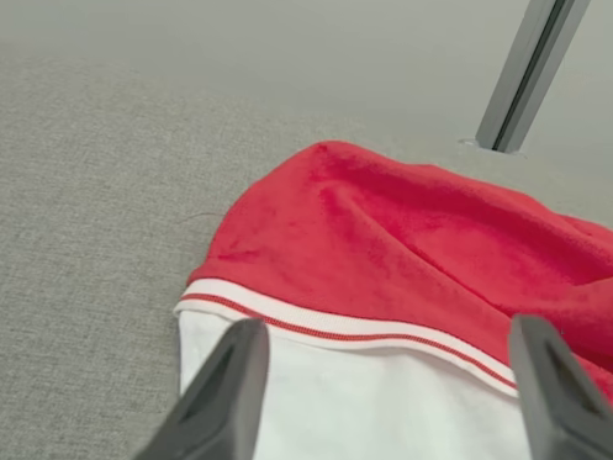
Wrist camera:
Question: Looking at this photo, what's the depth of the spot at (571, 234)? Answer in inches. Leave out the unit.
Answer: 10.2

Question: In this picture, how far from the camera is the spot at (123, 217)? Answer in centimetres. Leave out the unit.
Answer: 28.9

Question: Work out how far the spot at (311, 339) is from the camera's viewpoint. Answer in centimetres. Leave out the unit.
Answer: 22.5

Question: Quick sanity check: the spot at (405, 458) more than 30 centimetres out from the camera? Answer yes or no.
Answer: No.

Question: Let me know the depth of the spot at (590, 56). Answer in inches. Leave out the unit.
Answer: 28.4

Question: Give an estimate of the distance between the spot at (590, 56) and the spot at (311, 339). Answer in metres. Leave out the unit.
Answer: 0.657

